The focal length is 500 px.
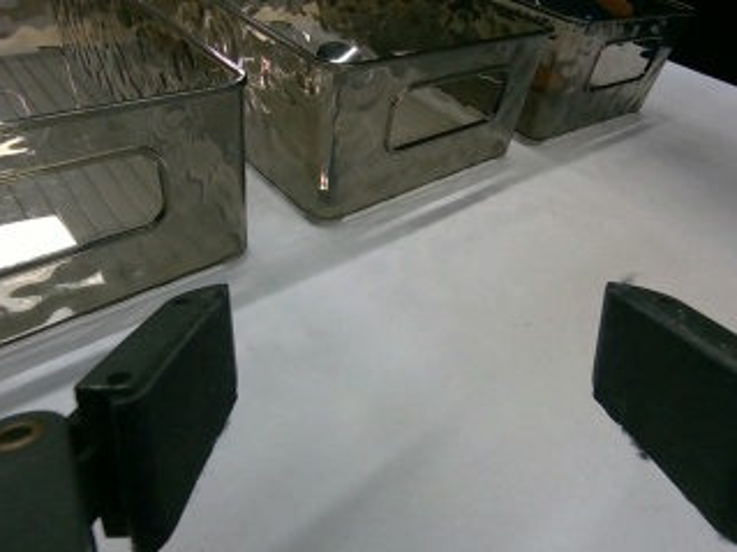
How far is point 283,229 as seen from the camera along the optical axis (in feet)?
0.777

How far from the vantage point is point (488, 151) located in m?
0.297

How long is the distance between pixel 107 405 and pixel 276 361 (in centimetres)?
11.8

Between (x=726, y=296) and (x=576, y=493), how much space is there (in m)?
0.148

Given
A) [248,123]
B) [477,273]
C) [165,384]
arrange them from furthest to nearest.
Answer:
[248,123]
[477,273]
[165,384]

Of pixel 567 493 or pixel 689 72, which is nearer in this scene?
pixel 567 493

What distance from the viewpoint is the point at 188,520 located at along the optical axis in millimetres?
138

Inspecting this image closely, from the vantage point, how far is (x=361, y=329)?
0.197m

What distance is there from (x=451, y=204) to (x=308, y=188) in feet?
0.266

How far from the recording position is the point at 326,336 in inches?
7.56

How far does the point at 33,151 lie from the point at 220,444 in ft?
0.326

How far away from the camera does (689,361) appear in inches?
2.90

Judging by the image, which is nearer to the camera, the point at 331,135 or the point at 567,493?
the point at 567,493

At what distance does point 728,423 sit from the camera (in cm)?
6.8

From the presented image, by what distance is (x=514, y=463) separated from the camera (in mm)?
161

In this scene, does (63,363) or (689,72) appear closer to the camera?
(63,363)

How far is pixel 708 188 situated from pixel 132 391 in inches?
14.47

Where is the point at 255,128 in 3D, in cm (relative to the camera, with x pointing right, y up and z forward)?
(-5.6, 7.3, 24.9)

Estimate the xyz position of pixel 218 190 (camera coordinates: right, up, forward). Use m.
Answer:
(-0.056, 0.032, 0.188)

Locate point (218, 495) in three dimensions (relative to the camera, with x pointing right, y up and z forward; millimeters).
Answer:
(-43, -63, 143)

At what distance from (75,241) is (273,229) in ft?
0.269

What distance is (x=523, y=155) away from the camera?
0.322 metres

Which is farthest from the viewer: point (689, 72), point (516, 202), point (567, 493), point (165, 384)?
point (689, 72)
